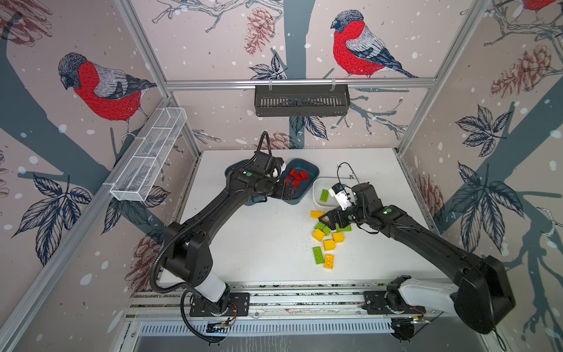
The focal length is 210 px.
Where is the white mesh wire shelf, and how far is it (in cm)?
(149, 152), 81.0 cm
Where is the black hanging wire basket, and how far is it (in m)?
(270, 100), 0.974 m
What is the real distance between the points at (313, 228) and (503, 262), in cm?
62.2
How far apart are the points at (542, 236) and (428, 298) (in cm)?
34.4
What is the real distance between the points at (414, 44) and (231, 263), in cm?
114.4
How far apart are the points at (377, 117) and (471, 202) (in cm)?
56.9
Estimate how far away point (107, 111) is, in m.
0.69
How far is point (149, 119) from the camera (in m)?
0.87
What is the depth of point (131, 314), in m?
0.73
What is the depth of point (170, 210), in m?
1.03
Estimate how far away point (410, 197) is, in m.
1.05
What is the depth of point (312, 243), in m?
0.89
